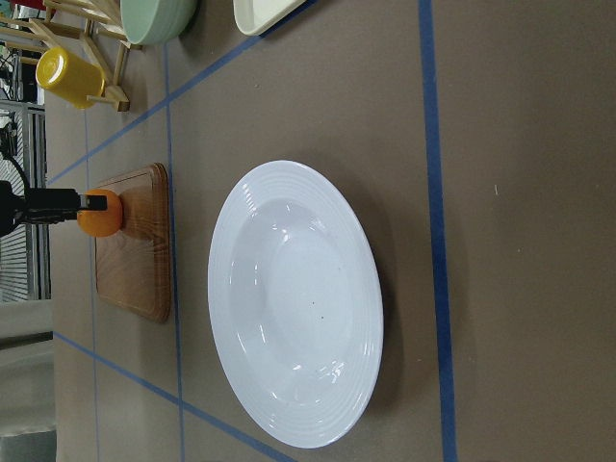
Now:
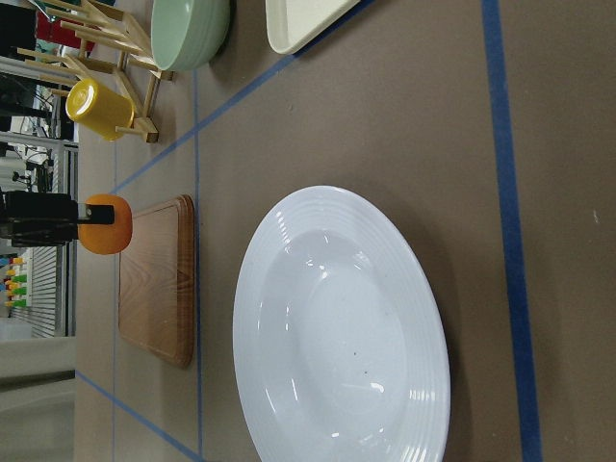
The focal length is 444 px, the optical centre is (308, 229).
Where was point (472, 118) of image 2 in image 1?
[408, 105]
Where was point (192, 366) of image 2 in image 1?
[169, 320]
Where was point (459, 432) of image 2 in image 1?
[394, 361]
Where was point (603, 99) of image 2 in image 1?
[504, 95]
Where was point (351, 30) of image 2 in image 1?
[311, 17]
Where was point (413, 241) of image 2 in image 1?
[361, 207]
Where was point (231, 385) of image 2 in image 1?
[207, 336]
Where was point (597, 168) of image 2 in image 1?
[497, 151]
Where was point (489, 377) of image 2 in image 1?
[416, 317]
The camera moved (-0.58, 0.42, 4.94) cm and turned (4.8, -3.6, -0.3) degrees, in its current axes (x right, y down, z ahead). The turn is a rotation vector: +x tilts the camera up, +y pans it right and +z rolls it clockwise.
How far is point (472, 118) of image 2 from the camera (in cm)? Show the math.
Same point in image 1: (408, 105)
Lens distortion: small
With the camera's turn undone = (408, 105) rotated by (-4.8, 3.6, 0.3) degrees = (436, 143)
Parallax in x = 436 - 472 = -36 px
Pixels from centre = 436 - 308 = 128 px
Depth = (focal length * move right - pixels from centre * move ahead) / parallax = (444 * (-0.58) - 128 * 4.94) / (-36) = (-257.52 - 632.32) / (-36) = -889.84 / (-36) = 24.7 cm
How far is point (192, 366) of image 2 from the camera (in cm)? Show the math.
Same point in image 1: (169, 320)
Lens distortion: small
With the camera's turn undone = (169, 320) rotated by (-4.8, 3.6, 0.3) degrees = (196, 357)
Parallax in y = 357 - 366 = -9 px, too small to triangulate
Depth by eye: about 54.9 cm
